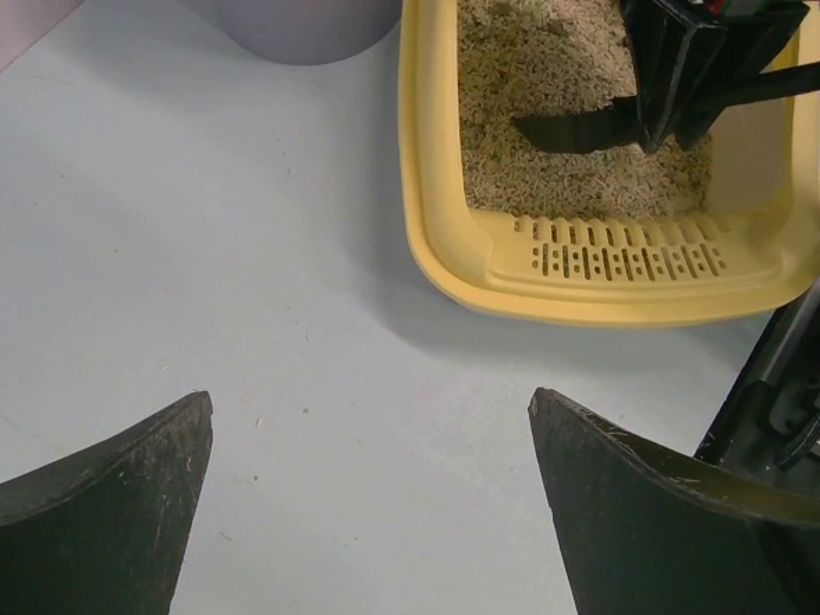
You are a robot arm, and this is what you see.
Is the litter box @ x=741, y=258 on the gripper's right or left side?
Right.
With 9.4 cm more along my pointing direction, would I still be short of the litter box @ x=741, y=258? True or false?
True.
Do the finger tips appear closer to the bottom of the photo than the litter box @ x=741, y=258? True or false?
True.
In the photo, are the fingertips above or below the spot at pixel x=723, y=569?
Above.
